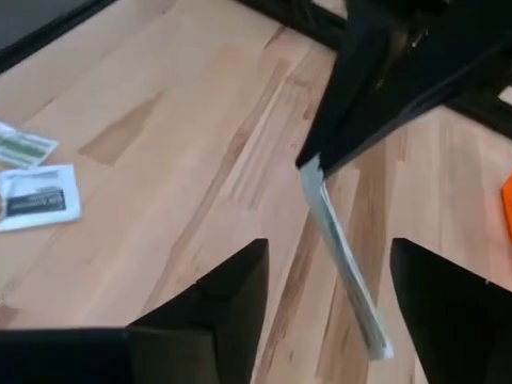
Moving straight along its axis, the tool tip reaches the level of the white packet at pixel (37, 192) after 15 centimeters.
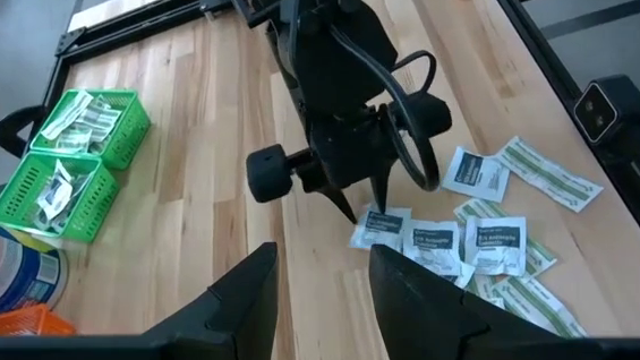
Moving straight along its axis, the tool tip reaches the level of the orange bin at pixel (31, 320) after 24 centimeters.
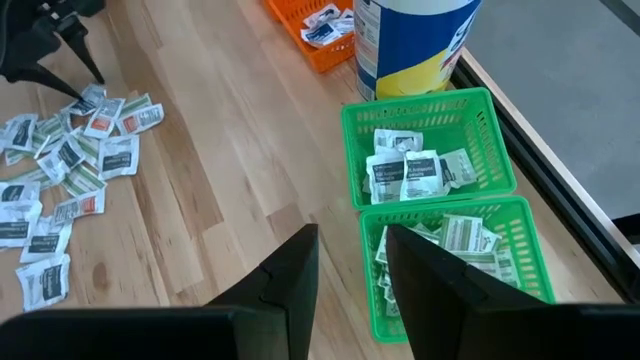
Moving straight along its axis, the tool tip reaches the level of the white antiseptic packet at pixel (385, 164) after 24 centimeters.
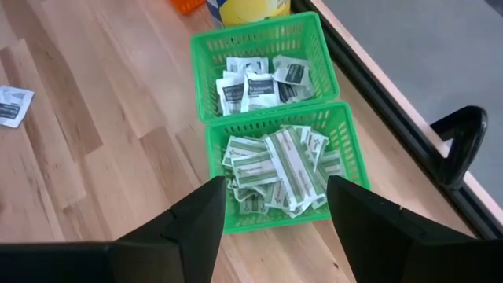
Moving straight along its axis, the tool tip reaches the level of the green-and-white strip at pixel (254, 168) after 15 centimeters.
